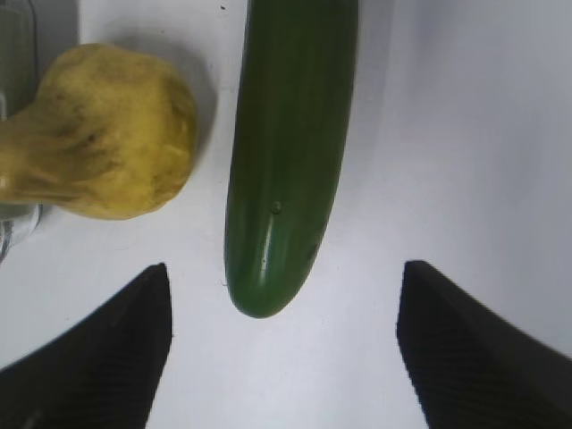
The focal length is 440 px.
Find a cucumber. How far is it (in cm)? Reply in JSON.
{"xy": [290, 152], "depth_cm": 17.6}
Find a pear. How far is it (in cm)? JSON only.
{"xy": [108, 134], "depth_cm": 15.9}
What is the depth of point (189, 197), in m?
0.223
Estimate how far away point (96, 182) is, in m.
0.162
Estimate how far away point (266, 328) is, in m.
0.228
